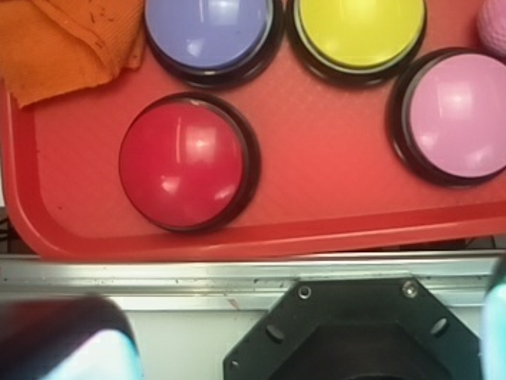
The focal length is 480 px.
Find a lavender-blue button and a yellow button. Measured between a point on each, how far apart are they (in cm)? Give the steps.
Lavender-blue button: pixel (211, 12), depth ~ 26.4 cm
Yellow button: pixel (359, 12), depth ~ 26.5 cm
Offset in the image plane ~ 8.3 cm
Depth offset = 26.5 - 26.4 = 0.1 cm
Distance = sqrt(offset in the image plane**2 + depth offset**2) = sqrt(8.3**2 + 0.1**2) = 8.3 cm
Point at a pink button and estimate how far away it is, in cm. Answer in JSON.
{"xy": [463, 114], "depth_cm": 26.9}
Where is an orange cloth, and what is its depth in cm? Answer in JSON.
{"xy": [48, 19], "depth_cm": 27.3}
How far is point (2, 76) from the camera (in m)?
0.283
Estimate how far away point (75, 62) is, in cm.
27.9
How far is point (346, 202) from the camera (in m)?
0.300
